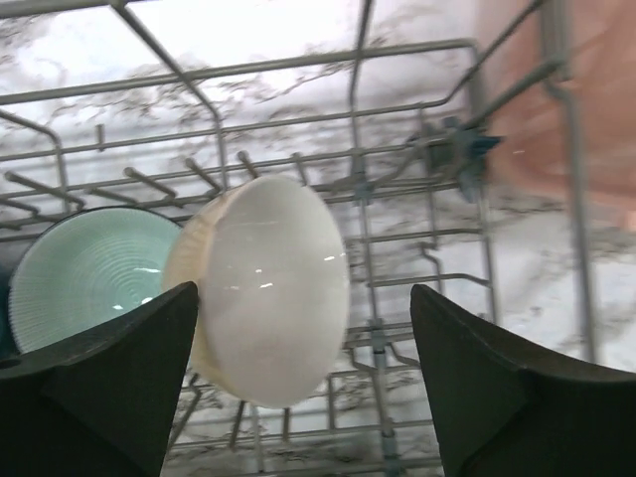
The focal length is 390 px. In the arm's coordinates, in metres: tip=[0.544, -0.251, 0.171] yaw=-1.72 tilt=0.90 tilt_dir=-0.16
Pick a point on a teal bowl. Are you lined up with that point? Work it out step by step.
Teal bowl: at (93, 267)
Going straight down, the gripper lands at: (307, 282)
Error right in the image ~ -0.136 m
Error up in the image ~ 0.007 m
Image right, in the arm's axes = (cos(yaw), sin(yaw)) = (cos(-1.72), sin(-1.72)) = (-0.149, -0.989)
Image up, in the arm's axes = (-sin(yaw), cos(yaw)) = (0.989, -0.149)
Move = error right * image right + error up * image up = -0.136 * (-0.149, -0.989) + 0.007 * (0.989, -0.149) = (0.027, 0.133) m
Goal = tip + move = (0.544, -0.251) + (0.027, 0.133) = (0.571, -0.118) m
Distance to move = sqrt(0.027**2 + 0.133**2) = 0.136 m
Lined up (within 0.02 m)? 0.136 >= 0.02, so no
